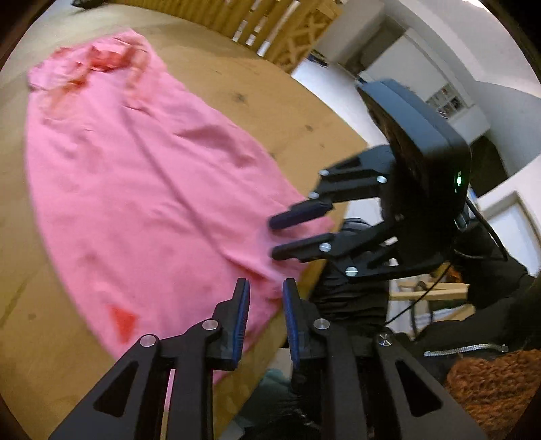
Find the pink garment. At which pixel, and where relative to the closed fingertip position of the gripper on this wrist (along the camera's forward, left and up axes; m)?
[142, 189], offset (0.020, 0.106, 0.067)

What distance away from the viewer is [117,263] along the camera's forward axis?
11.9 cm

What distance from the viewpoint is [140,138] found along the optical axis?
6.48 inches

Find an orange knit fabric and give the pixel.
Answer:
(490, 385)

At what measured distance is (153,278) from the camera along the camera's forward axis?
13.0 cm

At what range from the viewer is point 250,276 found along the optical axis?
0.552 feet

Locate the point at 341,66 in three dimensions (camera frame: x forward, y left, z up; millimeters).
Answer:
(2909, -1405, 3093)

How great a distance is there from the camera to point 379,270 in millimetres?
104

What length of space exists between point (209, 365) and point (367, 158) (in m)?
0.154

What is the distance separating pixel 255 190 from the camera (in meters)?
0.206

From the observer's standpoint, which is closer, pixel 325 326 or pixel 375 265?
pixel 325 326

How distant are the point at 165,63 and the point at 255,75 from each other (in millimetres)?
180

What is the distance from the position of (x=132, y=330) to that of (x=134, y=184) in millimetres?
116

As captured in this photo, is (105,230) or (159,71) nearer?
(105,230)

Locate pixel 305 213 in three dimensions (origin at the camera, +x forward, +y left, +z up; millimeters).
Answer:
(158, -29, 11)

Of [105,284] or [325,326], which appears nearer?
[325,326]

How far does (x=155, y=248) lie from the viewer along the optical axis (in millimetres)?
139

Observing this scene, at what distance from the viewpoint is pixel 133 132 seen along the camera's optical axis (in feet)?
0.531

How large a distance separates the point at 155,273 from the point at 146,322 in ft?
0.119
